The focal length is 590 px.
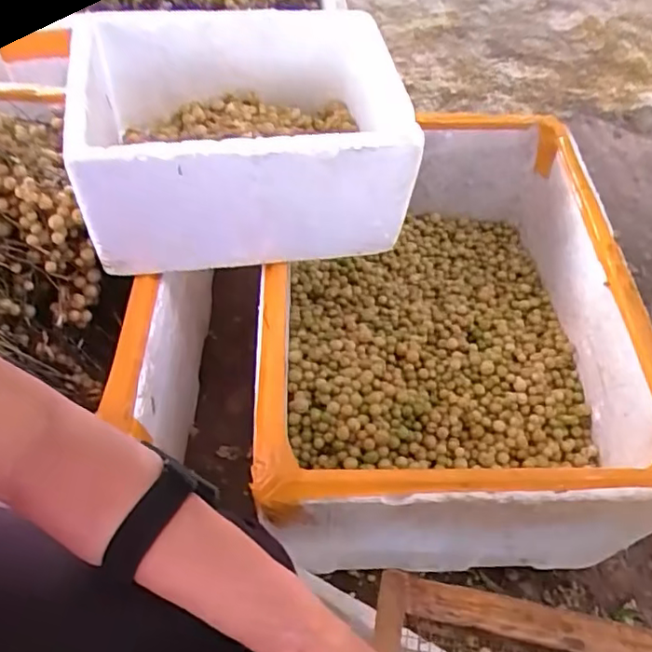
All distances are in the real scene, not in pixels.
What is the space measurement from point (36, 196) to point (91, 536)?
0.408m

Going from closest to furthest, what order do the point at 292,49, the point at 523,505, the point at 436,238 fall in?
the point at 523,505
the point at 292,49
the point at 436,238

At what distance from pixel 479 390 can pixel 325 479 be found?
270 mm

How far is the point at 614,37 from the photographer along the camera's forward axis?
1380 millimetres

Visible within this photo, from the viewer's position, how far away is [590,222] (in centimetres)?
76.8

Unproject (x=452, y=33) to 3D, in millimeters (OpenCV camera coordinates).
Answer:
(291, -674, 1383)

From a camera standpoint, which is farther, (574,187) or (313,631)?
(574,187)

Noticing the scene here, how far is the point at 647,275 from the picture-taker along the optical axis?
107.4 cm

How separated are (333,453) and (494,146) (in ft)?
1.699

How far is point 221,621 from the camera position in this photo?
0.355 m

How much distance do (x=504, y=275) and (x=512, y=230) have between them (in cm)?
10.9

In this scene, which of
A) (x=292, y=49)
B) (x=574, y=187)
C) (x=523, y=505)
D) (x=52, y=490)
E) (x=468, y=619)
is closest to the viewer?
(x=52, y=490)

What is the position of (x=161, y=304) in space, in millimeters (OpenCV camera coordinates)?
(-186, -25, 675)

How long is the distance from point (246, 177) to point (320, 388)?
0.834 feet

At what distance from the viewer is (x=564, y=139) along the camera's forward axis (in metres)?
0.793

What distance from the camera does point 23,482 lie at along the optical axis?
0.338 meters

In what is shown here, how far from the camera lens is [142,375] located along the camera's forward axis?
606 millimetres

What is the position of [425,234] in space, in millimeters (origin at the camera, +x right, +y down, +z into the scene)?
(156, -144, 936)

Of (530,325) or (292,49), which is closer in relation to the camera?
(292,49)

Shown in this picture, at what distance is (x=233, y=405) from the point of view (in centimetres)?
89.5

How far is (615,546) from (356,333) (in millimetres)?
392

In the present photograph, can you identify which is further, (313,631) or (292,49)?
(292,49)

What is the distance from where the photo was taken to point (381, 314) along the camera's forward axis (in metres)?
0.786
